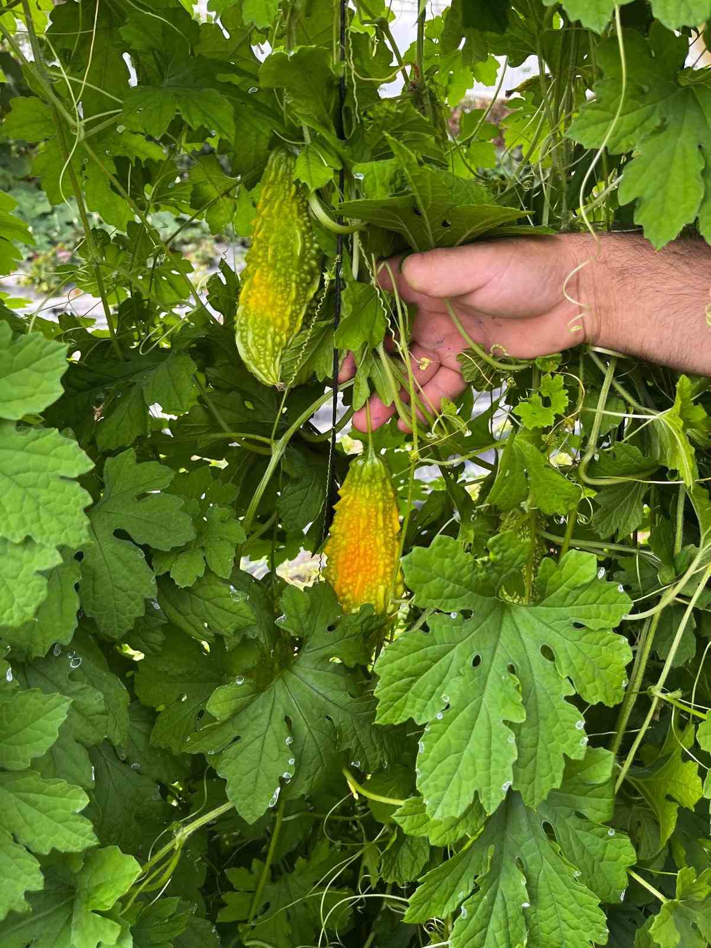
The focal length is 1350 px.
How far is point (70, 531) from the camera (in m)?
0.75
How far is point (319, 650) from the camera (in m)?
0.94
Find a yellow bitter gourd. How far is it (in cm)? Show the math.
Position in the image: (277, 271)
Edges: (263, 383), (288, 154)
Size in pixels = sqrt((288 - 263)^2 + (383 - 154)^2) = 230 px
Physical size: about 15.9 cm
Distance from the camera = focal length * physical size / size in pixels = 1350 * 15.9 / 230 = 93.3 cm
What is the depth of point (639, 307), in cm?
94.9
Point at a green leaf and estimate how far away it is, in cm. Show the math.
Position in the image: (500, 673)
Edges: (438, 818), (549, 559)
Size in pixels = sqrt((549 - 438)^2 + (818 - 559)^2) = 282 px
Physical size: about 17.6 cm
Distance from the camera = focal length * physical size / size in pixels = 1350 * 17.6 / 282 = 84.3 cm
